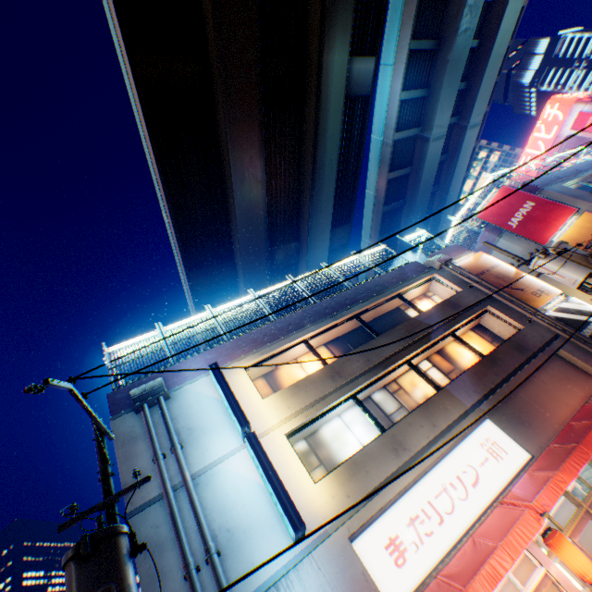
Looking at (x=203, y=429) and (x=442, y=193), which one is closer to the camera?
(x=203, y=429)

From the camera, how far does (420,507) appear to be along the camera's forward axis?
7.95m

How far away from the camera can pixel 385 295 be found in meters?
14.3

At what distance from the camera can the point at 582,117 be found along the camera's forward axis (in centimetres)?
4912

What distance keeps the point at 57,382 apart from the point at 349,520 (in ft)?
23.9

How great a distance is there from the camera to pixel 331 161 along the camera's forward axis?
940 inches

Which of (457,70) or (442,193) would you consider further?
(442,193)

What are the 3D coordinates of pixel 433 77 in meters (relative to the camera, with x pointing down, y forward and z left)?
(-18.29, 24.75, -11.49)

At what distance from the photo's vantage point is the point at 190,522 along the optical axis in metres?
7.41

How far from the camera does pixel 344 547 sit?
23.3 feet

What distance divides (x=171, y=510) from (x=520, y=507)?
8459 millimetres

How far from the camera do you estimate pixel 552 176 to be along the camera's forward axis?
20.2m

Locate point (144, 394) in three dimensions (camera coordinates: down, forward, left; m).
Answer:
(3.18, 9.55, 4.88)

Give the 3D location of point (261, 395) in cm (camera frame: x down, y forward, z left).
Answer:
(346, 1031, 121)

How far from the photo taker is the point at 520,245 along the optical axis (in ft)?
59.3

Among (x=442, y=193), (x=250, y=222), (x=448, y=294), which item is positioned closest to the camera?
(x=448, y=294)

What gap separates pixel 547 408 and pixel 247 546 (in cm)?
1060

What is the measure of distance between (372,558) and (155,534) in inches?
208

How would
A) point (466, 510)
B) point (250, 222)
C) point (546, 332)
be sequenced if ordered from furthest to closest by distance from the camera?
point (250, 222) → point (546, 332) → point (466, 510)

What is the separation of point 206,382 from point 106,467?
176 inches

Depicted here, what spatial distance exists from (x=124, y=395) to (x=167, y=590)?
5.58 meters

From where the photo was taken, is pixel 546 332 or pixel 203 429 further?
pixel 546 332

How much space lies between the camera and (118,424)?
9250 millimetres
